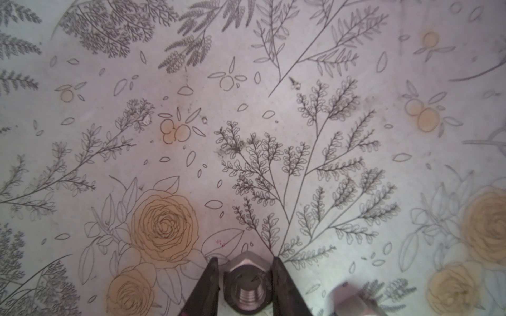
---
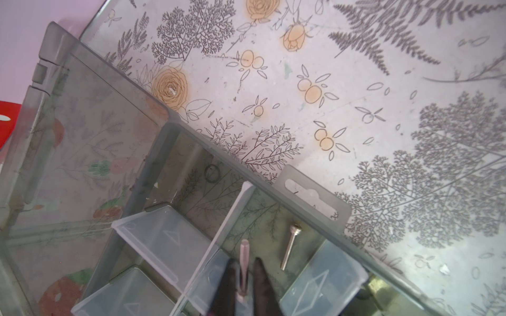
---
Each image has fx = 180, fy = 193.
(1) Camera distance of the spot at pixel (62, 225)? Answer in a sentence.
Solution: I'd estimate 0.204 m.
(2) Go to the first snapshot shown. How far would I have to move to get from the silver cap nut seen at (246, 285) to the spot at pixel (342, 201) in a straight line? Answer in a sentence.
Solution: I get 0.063 m.
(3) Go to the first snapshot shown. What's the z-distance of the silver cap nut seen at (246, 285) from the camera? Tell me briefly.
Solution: 0.089 m from the camera.
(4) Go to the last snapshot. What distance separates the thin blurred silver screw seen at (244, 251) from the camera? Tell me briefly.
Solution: Depth: 0.098 m.
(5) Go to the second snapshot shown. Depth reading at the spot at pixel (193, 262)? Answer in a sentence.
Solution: The depth is 0.123 m.
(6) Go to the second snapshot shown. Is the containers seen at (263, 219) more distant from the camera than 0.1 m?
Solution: Yes.
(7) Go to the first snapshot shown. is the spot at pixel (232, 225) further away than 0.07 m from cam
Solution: Yes.
